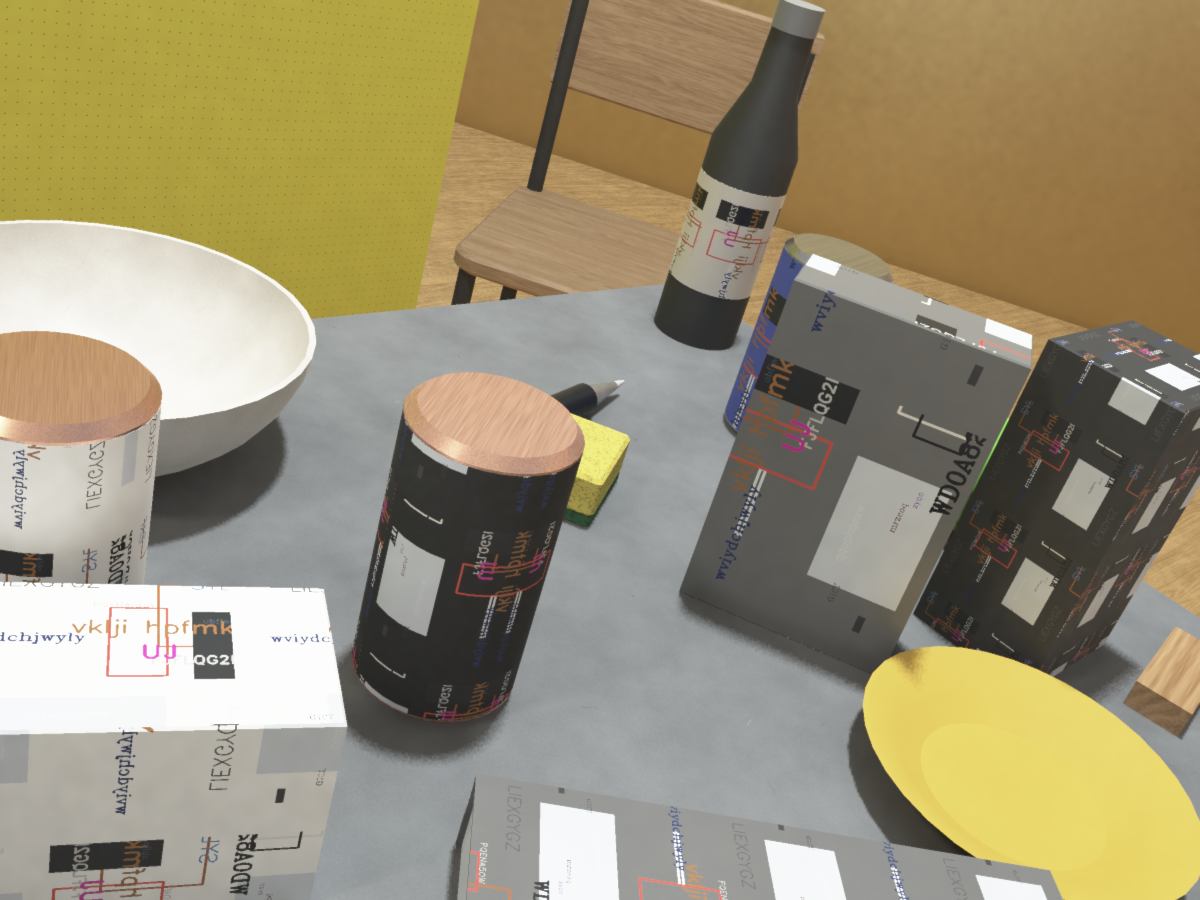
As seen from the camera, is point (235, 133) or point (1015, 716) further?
point (235, 133)

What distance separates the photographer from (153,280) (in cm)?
62.7

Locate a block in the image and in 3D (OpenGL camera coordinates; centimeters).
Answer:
(1169,683), at (28.2, -11.6, -59.8)

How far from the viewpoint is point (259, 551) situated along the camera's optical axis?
0.523 m

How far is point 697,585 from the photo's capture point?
0.575 m

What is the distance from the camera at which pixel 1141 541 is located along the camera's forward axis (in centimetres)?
57.3

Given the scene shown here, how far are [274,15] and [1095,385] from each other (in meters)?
0.723

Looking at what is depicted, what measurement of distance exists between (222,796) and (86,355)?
0.149m

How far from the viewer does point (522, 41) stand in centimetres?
383.9

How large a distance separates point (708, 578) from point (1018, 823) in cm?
17.0

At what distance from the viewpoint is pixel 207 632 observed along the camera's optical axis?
35.9 cm

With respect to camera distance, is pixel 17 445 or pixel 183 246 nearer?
pixel 17 445

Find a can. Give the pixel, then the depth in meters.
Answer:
[463, 544], 0.416 meters

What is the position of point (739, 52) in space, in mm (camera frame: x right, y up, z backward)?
(228, 650, -1970)

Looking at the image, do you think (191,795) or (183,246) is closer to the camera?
(191,795)

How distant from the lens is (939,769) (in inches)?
20.12

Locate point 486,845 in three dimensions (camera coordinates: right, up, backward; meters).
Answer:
(-0.035, -0.123, -0.375)

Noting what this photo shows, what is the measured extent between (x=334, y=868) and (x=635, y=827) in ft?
0.325

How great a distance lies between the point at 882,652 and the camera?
55.7cm
